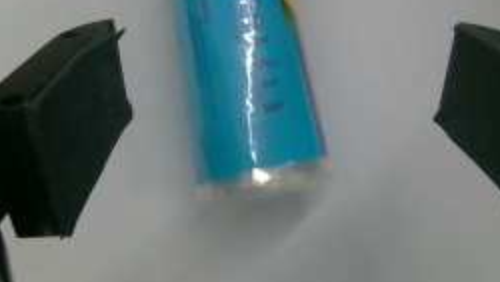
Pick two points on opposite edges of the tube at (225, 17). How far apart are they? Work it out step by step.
True size ≈ 5.4 cm
Opposite edges: (178, 24), (293, 9)
Size in the image = √((293 − 178)² + (24 − 9)²) = 116 px
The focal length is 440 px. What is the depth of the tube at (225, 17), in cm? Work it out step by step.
Distance from the camera = focal length × true size ÷ size in the image = 440 × 5.4 ÷ 116 = 20.5 cm
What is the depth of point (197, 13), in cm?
19.9
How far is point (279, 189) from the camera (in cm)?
21.4
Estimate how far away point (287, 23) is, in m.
0.199
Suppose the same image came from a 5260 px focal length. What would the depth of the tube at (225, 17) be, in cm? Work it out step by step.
Distance from the camera = focal length × true size ÷ size in the image = 5260 × 5.4 ÷ 116 = 244.9 cm
